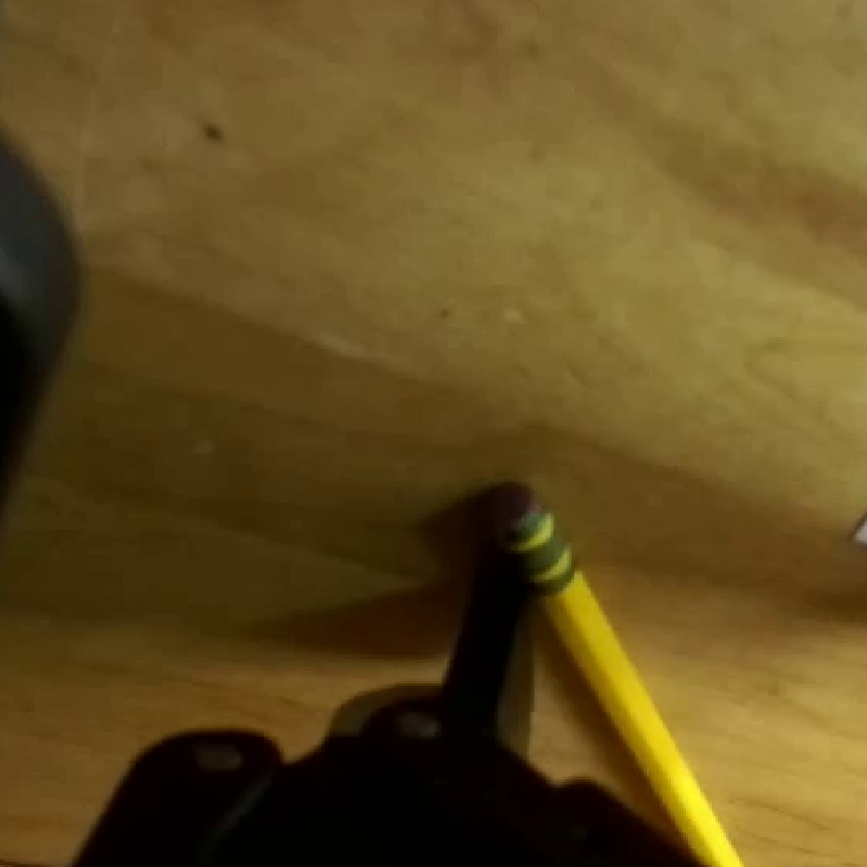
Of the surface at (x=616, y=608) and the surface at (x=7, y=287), the surface at (x=616, y=608) is lower.
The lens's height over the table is 0.099 m.
